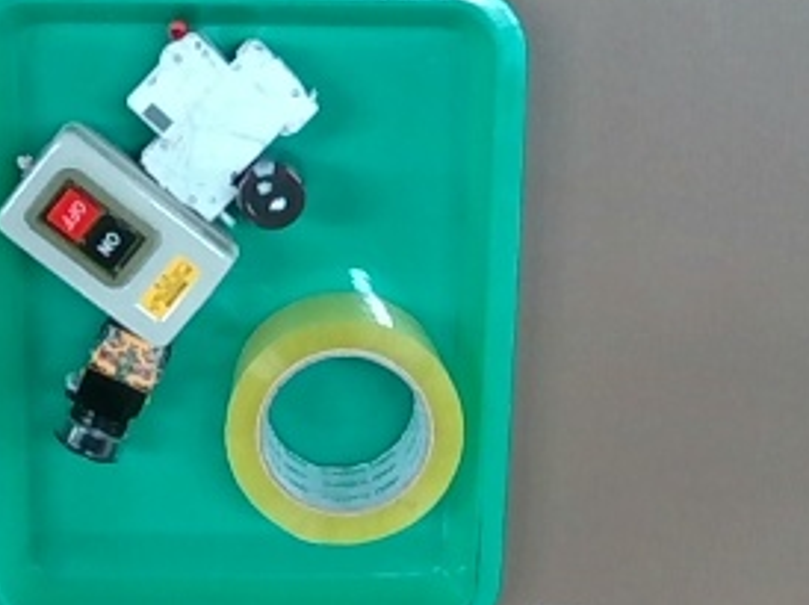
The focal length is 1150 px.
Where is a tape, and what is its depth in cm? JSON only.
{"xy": [349, 503], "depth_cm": 54.5}
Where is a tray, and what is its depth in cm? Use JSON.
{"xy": [146, 547], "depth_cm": 59.3}
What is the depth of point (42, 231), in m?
0.51
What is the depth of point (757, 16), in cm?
54.5
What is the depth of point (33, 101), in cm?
54.7
